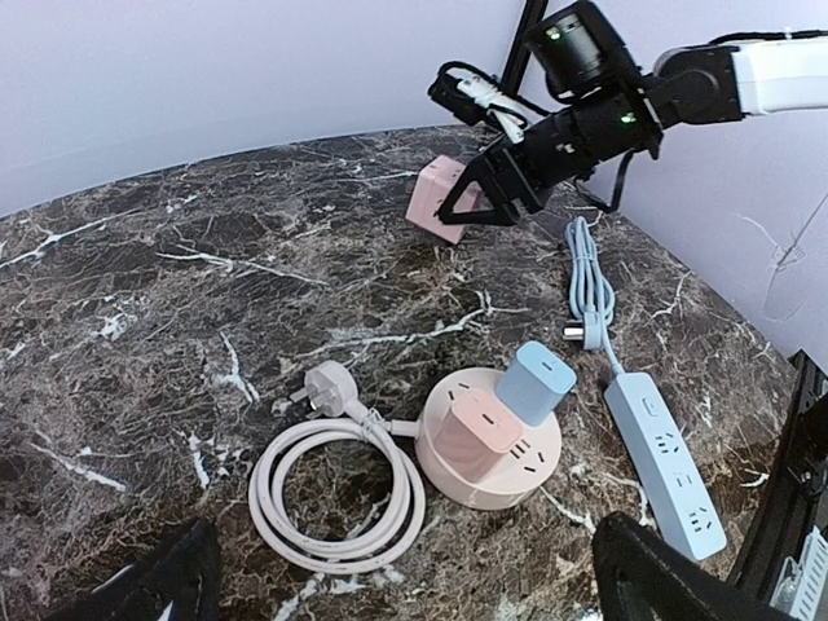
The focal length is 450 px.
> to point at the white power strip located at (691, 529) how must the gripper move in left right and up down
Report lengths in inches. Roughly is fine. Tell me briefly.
The offset is 8 inches right and 6 inches down.
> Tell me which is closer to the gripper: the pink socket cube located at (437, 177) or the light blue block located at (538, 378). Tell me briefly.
The light blue block is the nearer one.
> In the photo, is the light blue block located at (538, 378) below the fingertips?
No.
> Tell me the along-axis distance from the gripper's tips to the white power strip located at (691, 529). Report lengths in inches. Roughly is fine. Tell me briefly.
Estimated 4 inches.
